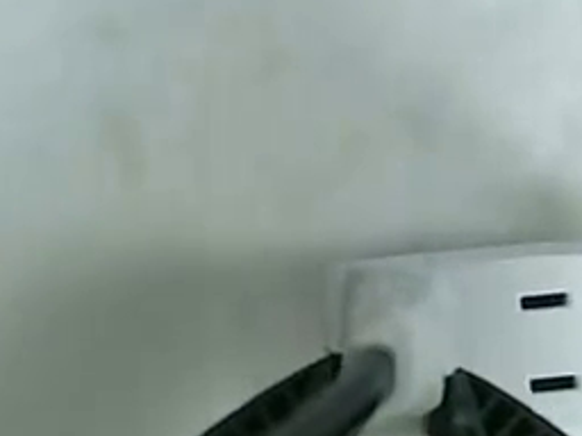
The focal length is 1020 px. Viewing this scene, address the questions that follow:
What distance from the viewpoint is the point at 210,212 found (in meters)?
0.172

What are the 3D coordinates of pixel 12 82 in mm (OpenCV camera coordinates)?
(-44, -22, 175)

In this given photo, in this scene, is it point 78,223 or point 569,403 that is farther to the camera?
point 78,223

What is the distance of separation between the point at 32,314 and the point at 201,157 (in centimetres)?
3.7

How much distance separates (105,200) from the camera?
0.173 metres

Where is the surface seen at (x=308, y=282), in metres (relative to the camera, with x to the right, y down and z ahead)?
(0.003, 0.011, 0.171)

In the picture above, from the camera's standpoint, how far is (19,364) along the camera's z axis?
17.2 cm

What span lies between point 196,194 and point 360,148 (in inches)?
1.10

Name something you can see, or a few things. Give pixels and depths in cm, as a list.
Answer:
- outlet socket (537, 321): 14.7 cm

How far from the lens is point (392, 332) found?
14.4cm

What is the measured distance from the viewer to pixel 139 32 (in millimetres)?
175

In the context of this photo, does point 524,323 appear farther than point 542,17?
No

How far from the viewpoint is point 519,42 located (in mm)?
172

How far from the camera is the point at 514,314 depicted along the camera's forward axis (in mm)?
147

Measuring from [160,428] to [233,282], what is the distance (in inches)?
1.03

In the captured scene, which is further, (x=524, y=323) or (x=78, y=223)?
(x=78, y=223)

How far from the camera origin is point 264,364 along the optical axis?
170 millimetres
